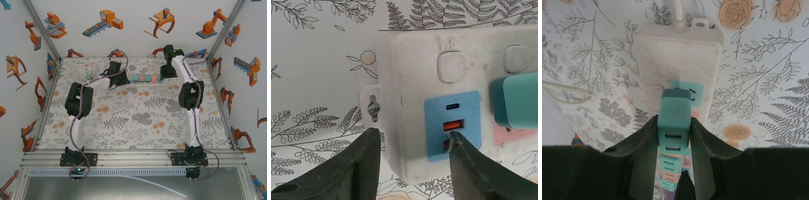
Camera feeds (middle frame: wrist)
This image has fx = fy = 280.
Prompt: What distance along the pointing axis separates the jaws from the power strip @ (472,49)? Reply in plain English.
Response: Along where the gripper points, the separation between its tips and the power strip @ (472,49) is 3 centimeters.

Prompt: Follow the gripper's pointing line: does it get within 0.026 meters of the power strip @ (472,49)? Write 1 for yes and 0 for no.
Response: 0

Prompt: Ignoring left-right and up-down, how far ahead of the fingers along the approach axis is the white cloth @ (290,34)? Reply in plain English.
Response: Only counting the approach direction, the white cloth @ (290,34) is forward of the fingertip plane by 3 centimeters.

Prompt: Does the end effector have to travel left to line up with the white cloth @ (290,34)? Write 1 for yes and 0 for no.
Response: 1

